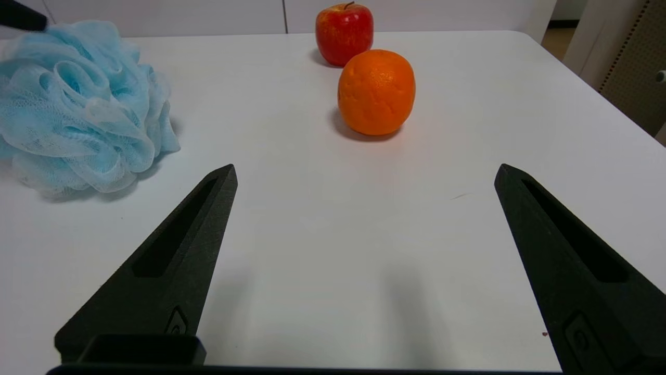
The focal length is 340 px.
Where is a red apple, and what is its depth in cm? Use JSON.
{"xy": [343, 32], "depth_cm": 42.7}
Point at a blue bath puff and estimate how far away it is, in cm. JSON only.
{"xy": [86, 111], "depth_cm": 23.6}
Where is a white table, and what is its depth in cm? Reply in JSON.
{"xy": [322, 250], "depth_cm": 23.4}
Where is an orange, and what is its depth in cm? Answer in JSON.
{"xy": [376, 92], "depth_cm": 29.0}
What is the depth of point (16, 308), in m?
0.207
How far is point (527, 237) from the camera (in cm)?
9.7
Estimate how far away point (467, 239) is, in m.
0.238
